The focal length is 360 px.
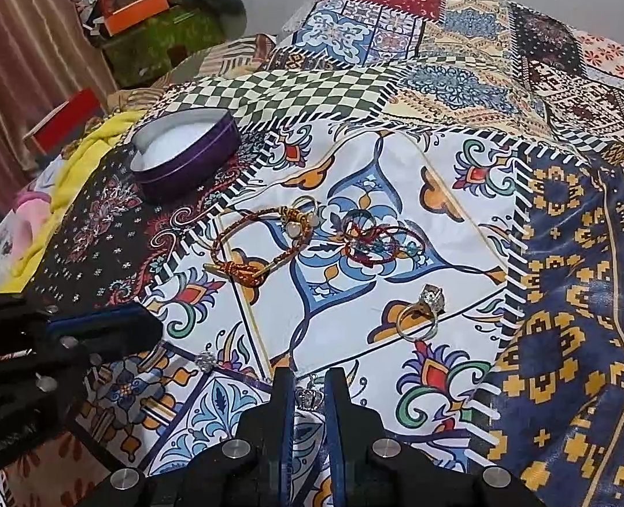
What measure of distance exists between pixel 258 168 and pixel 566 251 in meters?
0.228

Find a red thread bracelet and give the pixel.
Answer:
[379,245]

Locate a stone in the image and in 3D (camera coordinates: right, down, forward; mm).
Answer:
(432,298), at (63, 22, 178)

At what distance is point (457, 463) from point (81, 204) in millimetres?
407

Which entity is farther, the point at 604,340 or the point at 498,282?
the point at 498,282

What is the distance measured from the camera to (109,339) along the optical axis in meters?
0.127

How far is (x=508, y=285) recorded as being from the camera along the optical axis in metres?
0.176

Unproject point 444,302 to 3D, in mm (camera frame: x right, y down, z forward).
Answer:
(69, 24, 176)

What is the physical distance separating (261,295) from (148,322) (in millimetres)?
65

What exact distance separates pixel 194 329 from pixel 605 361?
190 millimetres

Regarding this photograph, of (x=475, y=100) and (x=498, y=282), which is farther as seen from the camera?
(x=475, y=100)

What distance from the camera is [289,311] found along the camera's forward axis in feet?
0.597

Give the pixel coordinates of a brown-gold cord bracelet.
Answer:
(255,250)

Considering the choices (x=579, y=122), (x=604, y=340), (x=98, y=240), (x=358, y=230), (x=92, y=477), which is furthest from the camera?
(x=579, y=122)

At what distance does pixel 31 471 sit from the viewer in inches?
4.97

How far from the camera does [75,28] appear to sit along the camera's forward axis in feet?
3.994

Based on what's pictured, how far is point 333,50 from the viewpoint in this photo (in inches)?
20.28

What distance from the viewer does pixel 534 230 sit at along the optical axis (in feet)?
0.620

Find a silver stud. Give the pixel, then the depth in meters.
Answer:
(206, 359), 0.168 meters

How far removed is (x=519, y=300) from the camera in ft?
0.545

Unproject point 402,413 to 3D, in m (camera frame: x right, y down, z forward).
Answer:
(0.040, 0.069, 0.141)

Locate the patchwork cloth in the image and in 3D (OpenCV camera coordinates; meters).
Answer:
(602, 285), at (0.133, 0.010, 0.123)
